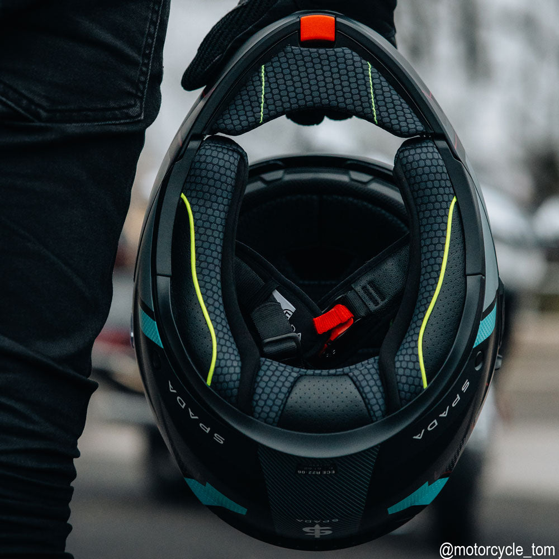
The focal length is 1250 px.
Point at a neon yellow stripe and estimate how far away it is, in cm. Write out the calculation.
Position in the image: (436, 295)
Opposite edges: (424, 387), (454, 196)
Span in pixels = √((454 − 424)² + (387 − 196)²) = 193 px
Real span ≈ 12.8 cm
Depth = focal length × real span ÷ span in pixels = 1250 × 12.8 ÷ 193 = 82.9 cm
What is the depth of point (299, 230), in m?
0.962
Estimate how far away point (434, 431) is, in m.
0.816
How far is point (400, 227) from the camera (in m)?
0.932
